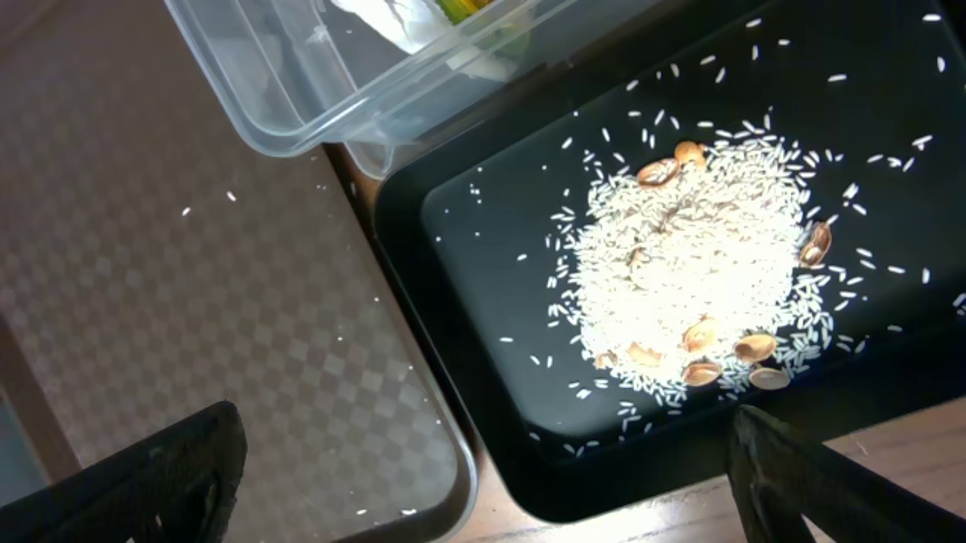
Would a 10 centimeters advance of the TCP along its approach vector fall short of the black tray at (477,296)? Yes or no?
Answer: yes
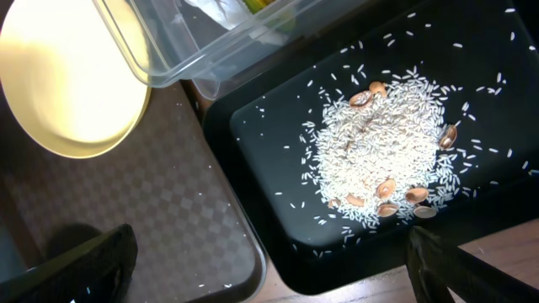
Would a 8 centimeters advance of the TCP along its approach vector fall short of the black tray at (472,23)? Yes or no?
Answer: yes
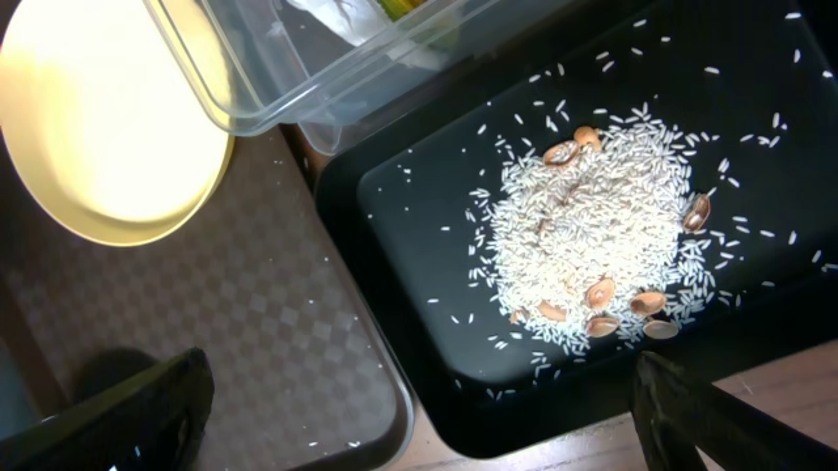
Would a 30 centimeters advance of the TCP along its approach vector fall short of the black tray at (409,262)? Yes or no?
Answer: no
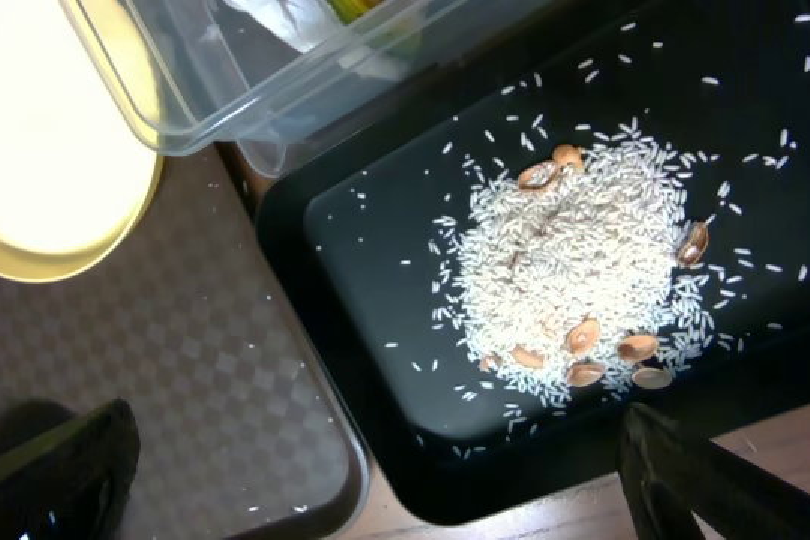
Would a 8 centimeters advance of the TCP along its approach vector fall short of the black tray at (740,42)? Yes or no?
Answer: yes
